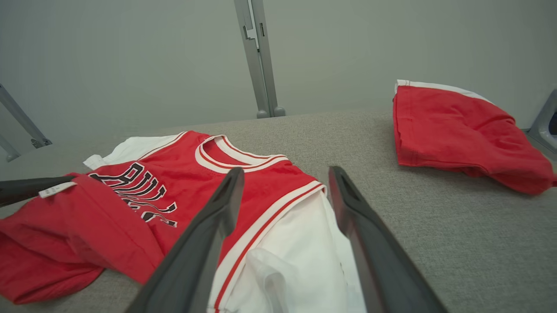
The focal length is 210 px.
The folded red garment @ (452,130) — depth? [millimetres] 236 millimeters
Is the metal post @ (259,56) more distant from the camera than 300 millimeters? (Y/N) Y
the spot at (502,113) further from lens than the spot at (56,73)
(Y/N) N
What's the depth to the spot at (192,147)? [millimetres] 336 millimeters
